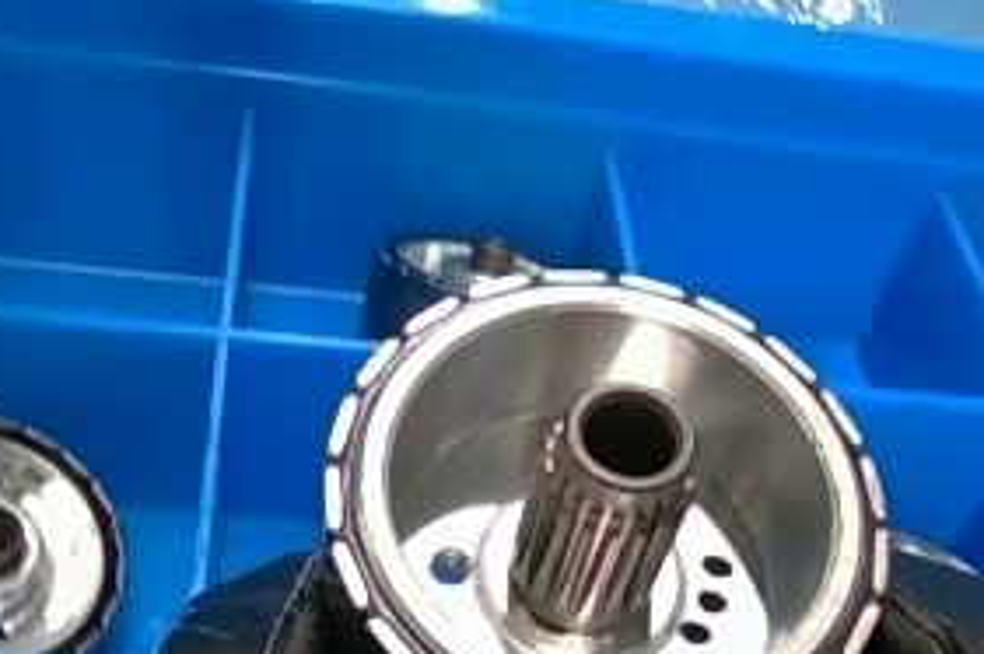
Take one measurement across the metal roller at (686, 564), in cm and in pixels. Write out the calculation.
Real span ≈ 3.4 cm
Edge pixels: (330, 564), (887, 564)
Span in the image = 887 - 330 = 557 px
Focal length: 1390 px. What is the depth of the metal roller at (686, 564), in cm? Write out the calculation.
Depth = focal length · real span / span in the image = 1390 · 3.4 / 557 = 8.5 cm
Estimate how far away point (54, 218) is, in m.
0.203
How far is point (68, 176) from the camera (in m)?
0.199
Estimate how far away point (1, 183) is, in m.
0.199
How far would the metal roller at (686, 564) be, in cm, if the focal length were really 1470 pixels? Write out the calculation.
Depth = focal length · real span / span in the image = 1470 · 3.4 / 557 = 9.0 cm
